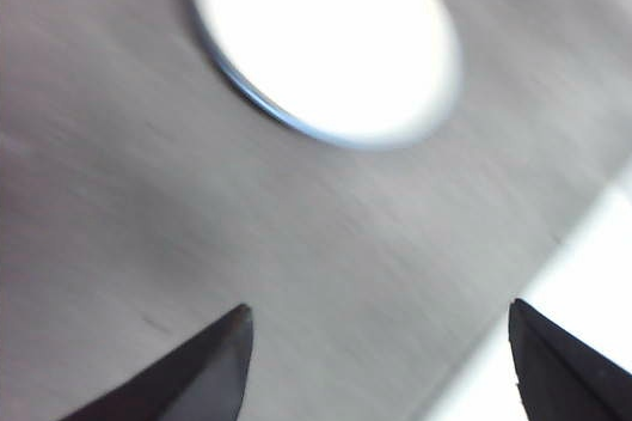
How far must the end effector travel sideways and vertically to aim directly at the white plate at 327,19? Left 4.5 cm and up 4.5 cm
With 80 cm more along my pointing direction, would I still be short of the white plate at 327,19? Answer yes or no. No
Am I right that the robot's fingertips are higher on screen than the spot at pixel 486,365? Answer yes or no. Yes
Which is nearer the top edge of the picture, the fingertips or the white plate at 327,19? The white plate at 327,19
